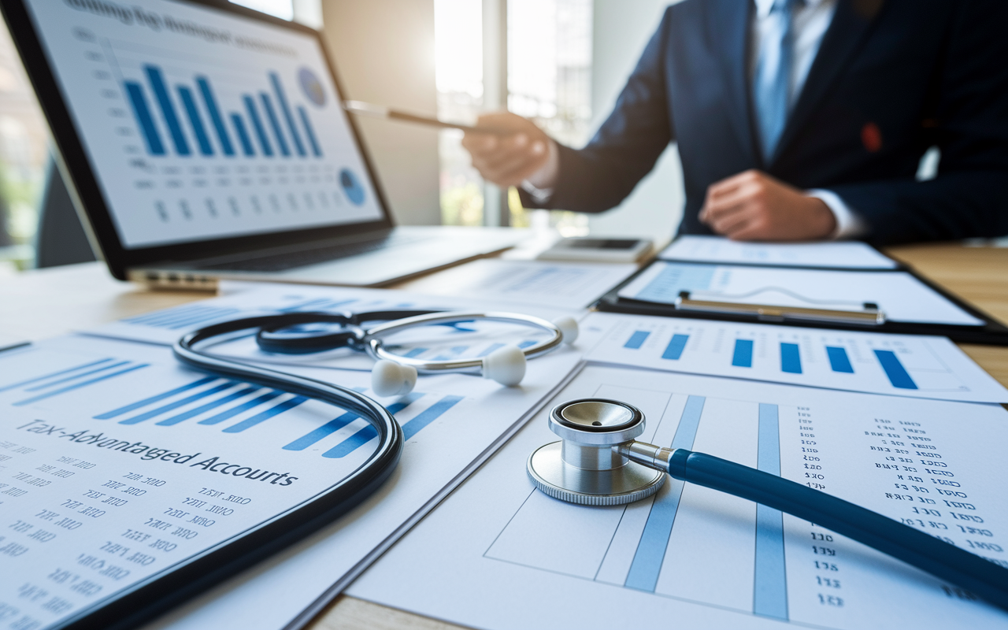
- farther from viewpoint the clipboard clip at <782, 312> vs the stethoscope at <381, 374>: The clipboard clip
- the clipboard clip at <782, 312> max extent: 13.4 cm
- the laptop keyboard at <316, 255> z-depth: 66.1 cm
